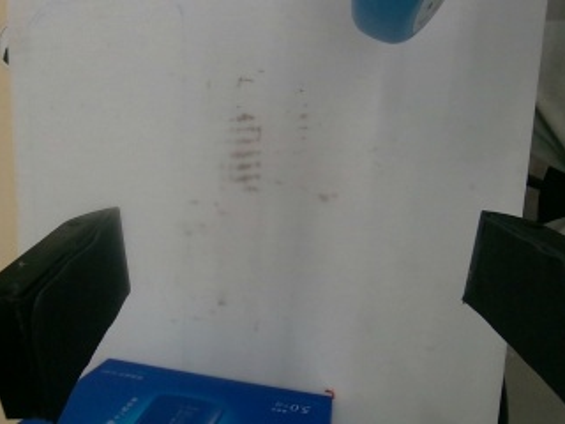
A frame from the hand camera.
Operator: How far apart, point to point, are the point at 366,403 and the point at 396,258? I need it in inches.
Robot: About 5.6 inches.
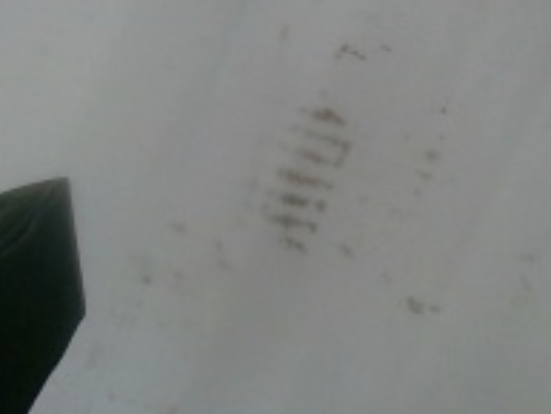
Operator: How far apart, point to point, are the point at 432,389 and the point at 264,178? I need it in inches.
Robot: About 5.3 inches.
